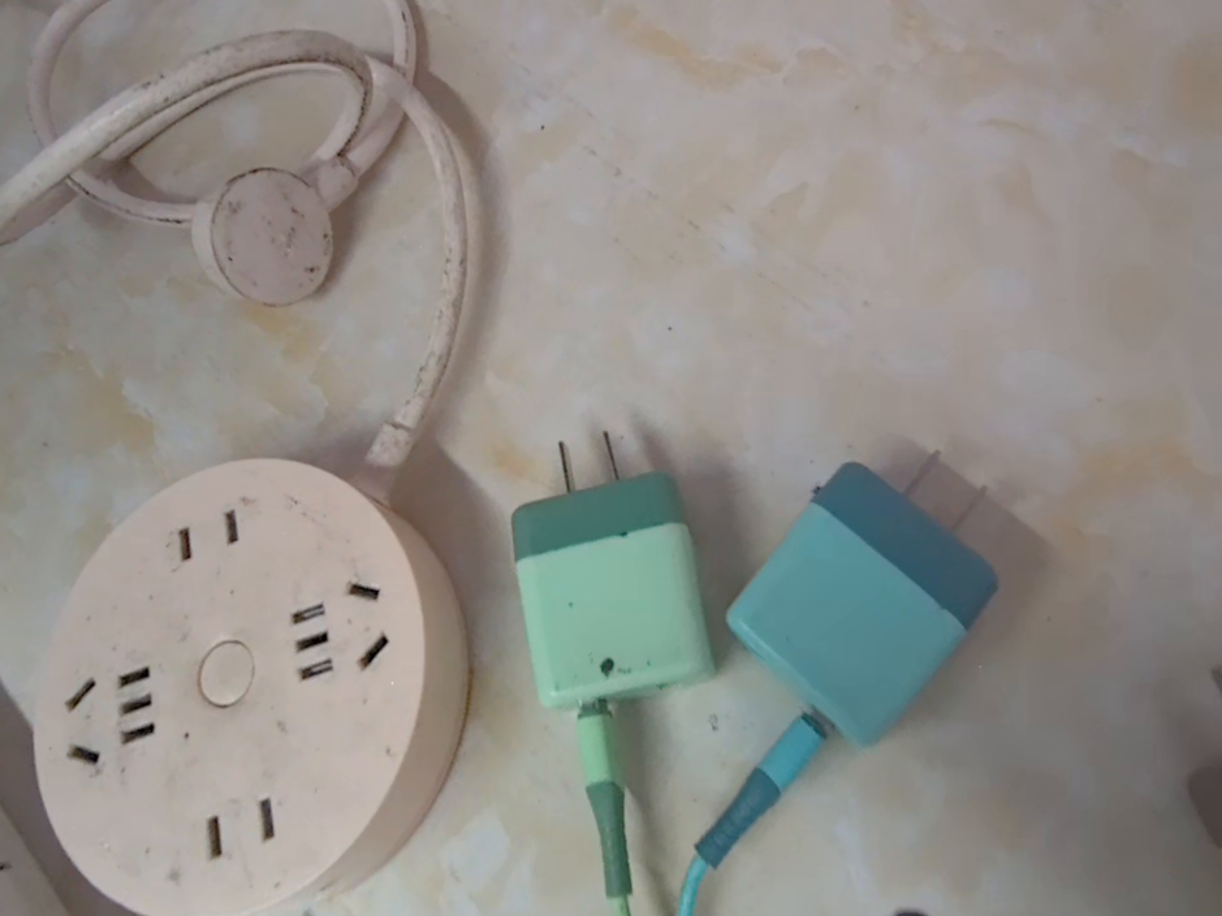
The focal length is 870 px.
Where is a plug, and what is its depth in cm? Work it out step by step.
Position in the image: (872, 590)
Edges: (795, 691), (928, 513)
Span in pixels = √((928 - 795)² + (691 - 513)²) = 222 px
Actual span ≈ 4.7 cm
Depth = focal length · actual span / span in pixels = 870 · 4.7 / 222 = 18.4 cm
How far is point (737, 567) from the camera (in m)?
0.220
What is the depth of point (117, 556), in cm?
22.1
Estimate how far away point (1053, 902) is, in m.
0.186
